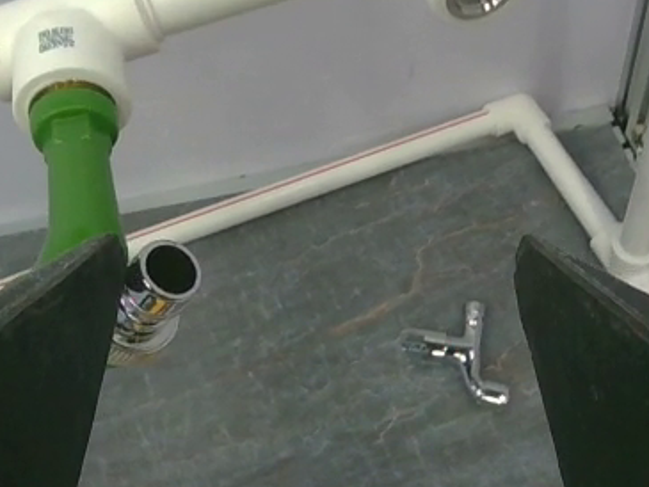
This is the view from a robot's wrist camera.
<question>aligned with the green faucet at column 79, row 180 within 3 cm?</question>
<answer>nope</answer>
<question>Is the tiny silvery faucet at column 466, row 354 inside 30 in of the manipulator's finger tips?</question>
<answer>yep</answer>
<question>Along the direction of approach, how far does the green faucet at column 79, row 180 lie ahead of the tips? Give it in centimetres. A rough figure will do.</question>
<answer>4 cm</answer>
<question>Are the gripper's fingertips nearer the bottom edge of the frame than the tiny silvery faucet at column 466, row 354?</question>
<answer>nope</answer>
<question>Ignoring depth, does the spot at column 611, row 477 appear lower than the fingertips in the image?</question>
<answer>yep</answer>
